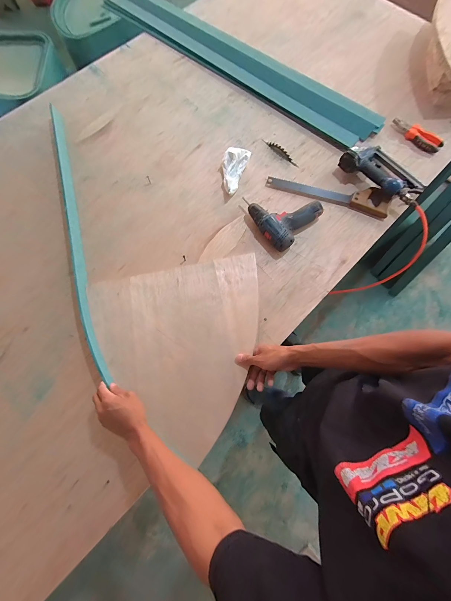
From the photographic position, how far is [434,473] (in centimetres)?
20.4

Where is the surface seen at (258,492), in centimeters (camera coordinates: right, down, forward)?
(16.2, 94.9, 121.9)

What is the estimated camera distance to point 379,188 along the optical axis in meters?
0.735

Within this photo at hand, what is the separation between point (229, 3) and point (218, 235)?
3.907ft

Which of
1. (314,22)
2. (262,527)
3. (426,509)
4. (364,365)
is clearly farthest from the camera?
(262,527)

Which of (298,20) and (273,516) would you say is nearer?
(298,20)

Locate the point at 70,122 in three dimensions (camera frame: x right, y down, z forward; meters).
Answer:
(-0.537, -0.615, 0.854)

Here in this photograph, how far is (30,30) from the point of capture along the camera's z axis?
59.33 inches

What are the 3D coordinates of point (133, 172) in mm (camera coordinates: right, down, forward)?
(-291, -409, 786)

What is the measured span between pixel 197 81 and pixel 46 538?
4.512 feet

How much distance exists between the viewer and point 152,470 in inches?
16.48

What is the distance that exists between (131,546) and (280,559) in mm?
1324

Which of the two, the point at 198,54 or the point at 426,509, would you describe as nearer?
the point at 426,509

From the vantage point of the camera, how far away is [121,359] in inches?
23.46

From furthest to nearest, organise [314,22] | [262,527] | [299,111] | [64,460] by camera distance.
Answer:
[262,527] → [314,22] → [299,111] → [64,460]

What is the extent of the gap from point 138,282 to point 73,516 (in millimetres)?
526

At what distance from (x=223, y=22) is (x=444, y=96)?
971mm

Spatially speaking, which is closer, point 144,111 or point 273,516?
point 144,111

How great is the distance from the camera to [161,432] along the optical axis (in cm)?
58.8

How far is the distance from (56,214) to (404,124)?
113.9 centimetres

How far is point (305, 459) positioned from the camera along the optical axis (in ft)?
1.459

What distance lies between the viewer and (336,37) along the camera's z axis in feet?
3.203

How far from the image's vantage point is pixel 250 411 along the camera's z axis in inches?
51.57
